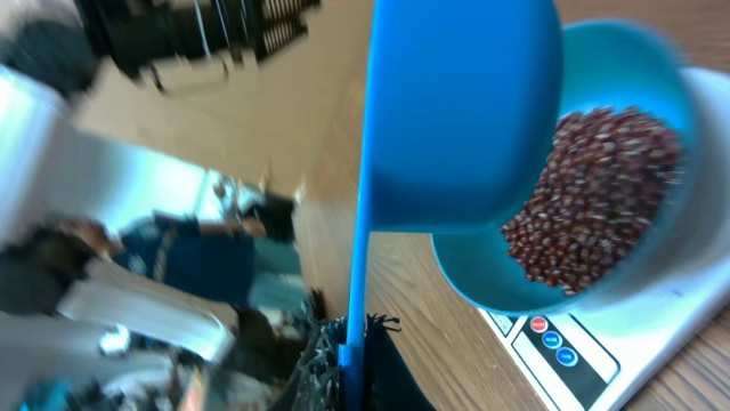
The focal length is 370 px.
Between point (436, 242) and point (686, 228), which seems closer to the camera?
point (686, 228)

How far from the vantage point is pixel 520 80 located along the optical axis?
98 millimetres

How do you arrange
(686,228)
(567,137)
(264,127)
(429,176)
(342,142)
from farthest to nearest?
(264,127) → (342,142) → (567,137) → (686,228) → (429,176)

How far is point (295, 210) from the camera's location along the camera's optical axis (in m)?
1.099

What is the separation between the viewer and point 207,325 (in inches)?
19.97

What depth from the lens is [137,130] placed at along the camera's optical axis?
2.982 ft

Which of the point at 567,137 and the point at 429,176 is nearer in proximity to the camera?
the point at 429,176

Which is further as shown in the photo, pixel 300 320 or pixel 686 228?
pixel 300 320

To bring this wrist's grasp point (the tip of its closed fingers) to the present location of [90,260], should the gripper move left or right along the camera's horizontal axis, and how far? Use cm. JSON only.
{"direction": "left", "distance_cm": 32.2}

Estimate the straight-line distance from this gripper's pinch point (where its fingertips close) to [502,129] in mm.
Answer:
66

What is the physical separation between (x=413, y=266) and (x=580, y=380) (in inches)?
9.76

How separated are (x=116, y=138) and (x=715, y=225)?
42.35 inches

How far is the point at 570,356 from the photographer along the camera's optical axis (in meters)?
0.236

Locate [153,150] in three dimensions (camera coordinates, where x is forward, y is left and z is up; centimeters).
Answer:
(93.9, 53.3, 13.7)

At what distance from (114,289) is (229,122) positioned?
1.971 ft

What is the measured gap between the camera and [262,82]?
0.939 m

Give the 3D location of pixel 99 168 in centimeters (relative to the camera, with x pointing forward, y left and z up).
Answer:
(309.5, 221.4, 29.8)

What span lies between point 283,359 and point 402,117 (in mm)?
542

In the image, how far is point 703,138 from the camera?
0.611 feet

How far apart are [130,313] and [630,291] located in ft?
1.709

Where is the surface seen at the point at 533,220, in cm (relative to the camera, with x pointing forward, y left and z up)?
(25.2, -11.7, -1.2)

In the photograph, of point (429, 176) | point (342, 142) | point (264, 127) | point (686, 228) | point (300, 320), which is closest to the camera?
point (429, 176)

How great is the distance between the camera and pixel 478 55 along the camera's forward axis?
9.6 centimetres

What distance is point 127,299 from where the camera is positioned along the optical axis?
0.460 meters

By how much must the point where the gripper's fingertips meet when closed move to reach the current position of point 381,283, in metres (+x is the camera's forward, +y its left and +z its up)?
(0.427, -0.028, -0.078)

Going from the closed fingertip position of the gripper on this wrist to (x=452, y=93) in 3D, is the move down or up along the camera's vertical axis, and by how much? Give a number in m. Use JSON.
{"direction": "up", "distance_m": 0.063}

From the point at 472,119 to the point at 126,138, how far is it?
1.028 metres
